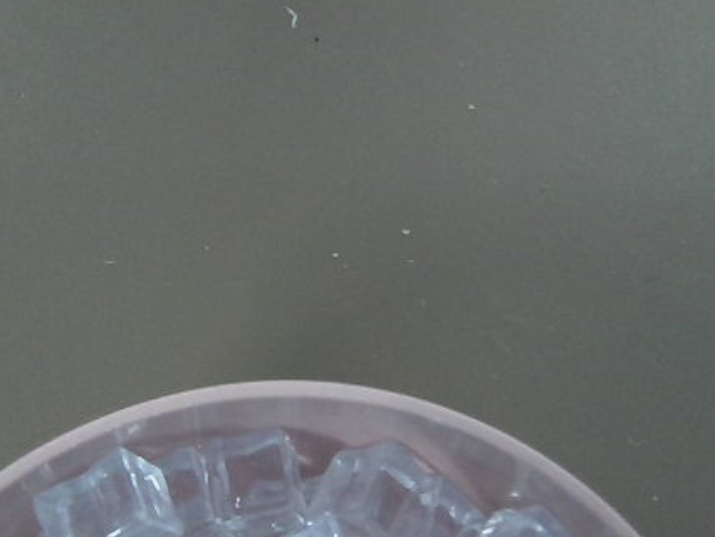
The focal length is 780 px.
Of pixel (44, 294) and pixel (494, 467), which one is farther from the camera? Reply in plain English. Of pixel (494, 467) and pixel (44, 294), the more remote from the camera is pixel (44, 294).
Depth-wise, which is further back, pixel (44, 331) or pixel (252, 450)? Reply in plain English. Looking at pixel (44, 331) and pixel (252, 450), the one further back is pixel (44, 331).
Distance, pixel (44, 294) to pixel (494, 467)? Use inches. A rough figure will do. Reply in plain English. A straight line from pixel (44, 294) to pixel (494, 467) would be 6 in long.
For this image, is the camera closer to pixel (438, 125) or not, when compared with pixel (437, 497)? No
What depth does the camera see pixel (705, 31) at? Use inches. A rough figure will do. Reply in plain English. Pixel (705, 31) lies at roughly 11 in from the camera.
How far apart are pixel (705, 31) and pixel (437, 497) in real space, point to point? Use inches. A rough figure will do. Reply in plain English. The actual distance between pixel (705, 31) and pixel (437, 497) is close to 8 in.
